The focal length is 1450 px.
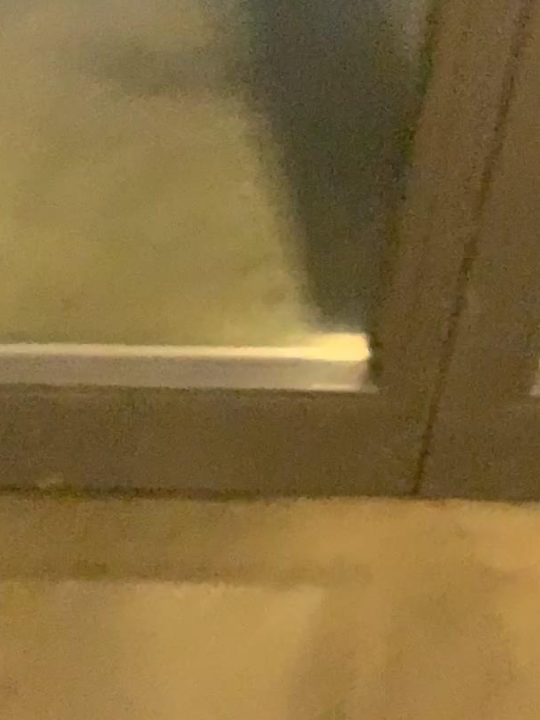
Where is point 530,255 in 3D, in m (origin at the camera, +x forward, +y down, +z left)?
(1.26, -0.09, -0.23)

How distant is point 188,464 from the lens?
1.52 meters

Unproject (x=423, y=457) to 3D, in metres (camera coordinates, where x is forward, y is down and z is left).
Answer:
(1.51, 0.10, -0.16)

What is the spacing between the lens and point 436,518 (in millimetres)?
1554

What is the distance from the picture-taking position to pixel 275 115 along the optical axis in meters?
1.93

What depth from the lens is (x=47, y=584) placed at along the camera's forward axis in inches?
58.6

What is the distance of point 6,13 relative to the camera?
2.03 m

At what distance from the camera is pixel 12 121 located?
1.90 meters

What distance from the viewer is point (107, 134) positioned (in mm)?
1896

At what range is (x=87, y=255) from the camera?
1761 millimetres

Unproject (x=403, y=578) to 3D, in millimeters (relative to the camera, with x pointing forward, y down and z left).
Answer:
(1510, 225, -137)

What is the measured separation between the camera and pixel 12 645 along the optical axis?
1.44 meters
